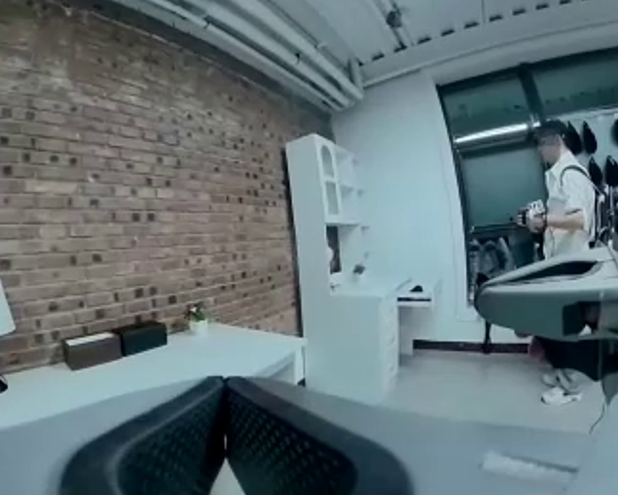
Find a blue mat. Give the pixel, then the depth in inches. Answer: blue mat not visible
How far away does point (52, 286) sit from the point where this was shot in inches? Round it. Answer: 32
